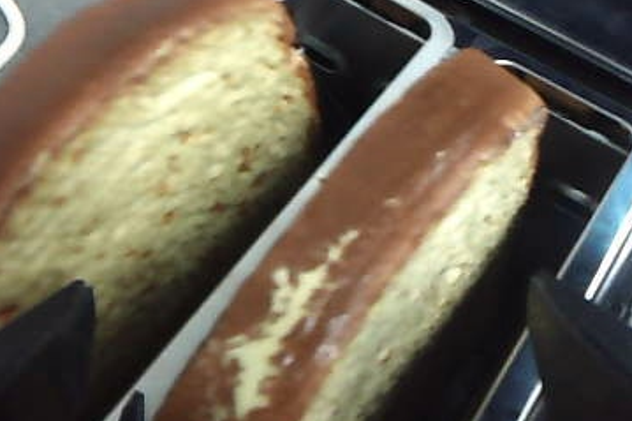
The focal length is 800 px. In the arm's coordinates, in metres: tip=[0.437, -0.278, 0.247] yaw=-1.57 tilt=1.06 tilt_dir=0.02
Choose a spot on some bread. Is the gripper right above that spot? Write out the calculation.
Bread: pixel (377, 259)
Where the gripper would land: (320, 298)
Error right in the picture ≈ 0.008 m
Error up in the picture ≈ 0.001 m
Picture right, in the arm's axes = (cos(yaw), sin(yaw)) = (cos(-1.57), sin(-1.57)) = (0.001, -1.000)
Picture up, in the arm's axes = (-sin(yaw), cos(yaw)) = (1.000, 0.001)
Move = error right × picture right + error up × picture up = 0.008 × (0.001, -1.000) + 0.001 × (1.000, 0.001) = (0.001, -0.008) m
Target = tip + move = (0.437, -0.278) + (0.001, -0.008) = (0.438, -0.286) m
Distance to move = √(0.001² + (-0.008)²) = 0.008 m
Lined up (within 0.02 m)? 0.008 < 0.02, so yes
